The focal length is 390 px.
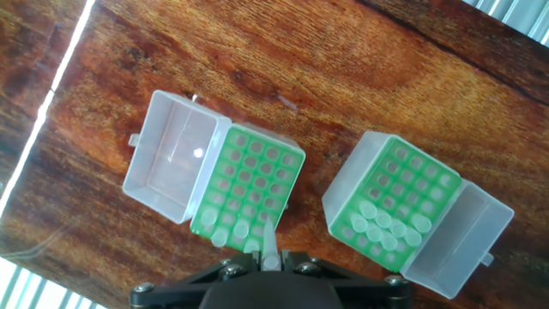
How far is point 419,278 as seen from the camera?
0.451 m

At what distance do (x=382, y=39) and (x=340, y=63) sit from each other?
6.1 cm

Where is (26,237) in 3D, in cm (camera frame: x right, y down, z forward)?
(-35.6, 12.2, 55.2)

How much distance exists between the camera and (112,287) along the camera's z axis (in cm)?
56.0

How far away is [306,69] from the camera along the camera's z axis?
20.30 inches

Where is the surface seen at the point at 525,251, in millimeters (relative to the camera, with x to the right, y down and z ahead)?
(349, 142, 546)

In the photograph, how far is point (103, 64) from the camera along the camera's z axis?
1.700 feet

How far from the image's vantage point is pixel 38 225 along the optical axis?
0.549 meters

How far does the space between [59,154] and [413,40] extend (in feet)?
1.644

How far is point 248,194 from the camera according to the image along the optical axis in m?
0.403

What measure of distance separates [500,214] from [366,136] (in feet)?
0.580

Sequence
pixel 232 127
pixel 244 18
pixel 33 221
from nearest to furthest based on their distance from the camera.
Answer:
pixel 232 127
pixel 244 18
pixel 33 221

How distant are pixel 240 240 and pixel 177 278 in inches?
8.03

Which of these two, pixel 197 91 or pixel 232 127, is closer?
pixel 232 127

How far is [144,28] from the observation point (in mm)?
511

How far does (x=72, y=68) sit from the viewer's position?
1.704 feet

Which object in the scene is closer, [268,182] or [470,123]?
[268,182]

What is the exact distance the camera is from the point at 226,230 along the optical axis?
1.322ft

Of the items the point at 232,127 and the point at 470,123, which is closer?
the point at 232,127

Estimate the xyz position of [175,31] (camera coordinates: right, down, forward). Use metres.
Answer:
(-0.133, -0.157, 0.511)

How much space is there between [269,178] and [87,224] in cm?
30.7

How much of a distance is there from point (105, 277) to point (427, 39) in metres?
0.552

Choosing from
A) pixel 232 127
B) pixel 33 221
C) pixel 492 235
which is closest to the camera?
pixel 232 127
